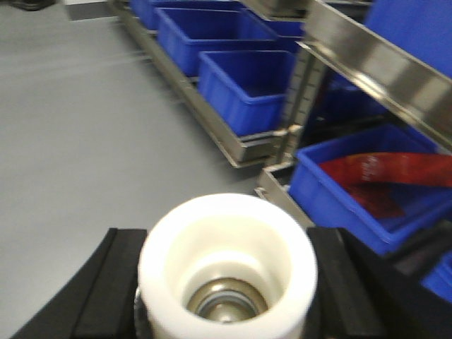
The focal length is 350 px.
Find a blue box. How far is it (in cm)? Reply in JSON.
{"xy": [215, 31], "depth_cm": 173.7}
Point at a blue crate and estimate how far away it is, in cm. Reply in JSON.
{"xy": [233, 92], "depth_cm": 119.4}
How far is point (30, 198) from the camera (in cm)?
138.8
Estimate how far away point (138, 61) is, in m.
2.146
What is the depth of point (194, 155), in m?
1.643
